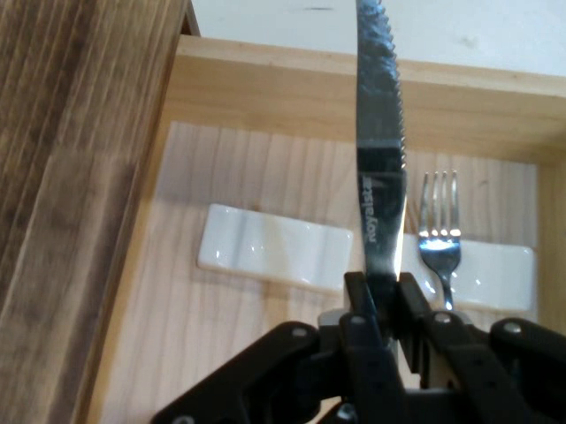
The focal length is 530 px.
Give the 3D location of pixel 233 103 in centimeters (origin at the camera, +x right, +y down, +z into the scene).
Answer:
(-3.6, -7.9, 39.1)

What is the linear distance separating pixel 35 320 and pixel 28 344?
0.038 ft

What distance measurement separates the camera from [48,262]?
0.27 m

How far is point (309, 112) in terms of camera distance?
0.38 metres

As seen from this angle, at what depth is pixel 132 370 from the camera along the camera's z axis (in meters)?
0.37

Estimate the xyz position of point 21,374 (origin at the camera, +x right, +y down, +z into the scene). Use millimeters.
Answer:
(-123, 77, 255)

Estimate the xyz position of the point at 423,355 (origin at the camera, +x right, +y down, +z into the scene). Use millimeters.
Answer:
(36, 38, 140)

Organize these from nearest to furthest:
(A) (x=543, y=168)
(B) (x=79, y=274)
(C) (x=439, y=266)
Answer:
1. (B) (x=79, y=274)
2. (C) (x=439, y=266)
3. (A) (x=543, y=168)

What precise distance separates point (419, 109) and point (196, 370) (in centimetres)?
23.3

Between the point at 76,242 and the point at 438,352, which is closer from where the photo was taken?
the point at 438,352

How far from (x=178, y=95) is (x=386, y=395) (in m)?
0.33

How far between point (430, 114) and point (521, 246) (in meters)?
0.11

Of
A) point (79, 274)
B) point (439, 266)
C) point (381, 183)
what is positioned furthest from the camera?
point (439, 266)

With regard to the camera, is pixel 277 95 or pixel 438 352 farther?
pixel 277 95

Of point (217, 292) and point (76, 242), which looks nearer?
point (76, 242)

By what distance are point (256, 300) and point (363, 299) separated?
0.23m

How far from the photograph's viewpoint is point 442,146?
39.8 centimetres

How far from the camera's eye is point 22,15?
0.33 m

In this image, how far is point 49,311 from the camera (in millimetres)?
265

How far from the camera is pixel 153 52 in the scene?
0.32 meters

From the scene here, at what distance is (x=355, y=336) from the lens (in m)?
0.13

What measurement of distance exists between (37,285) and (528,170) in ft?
1.11

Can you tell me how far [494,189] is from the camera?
0.40 meters
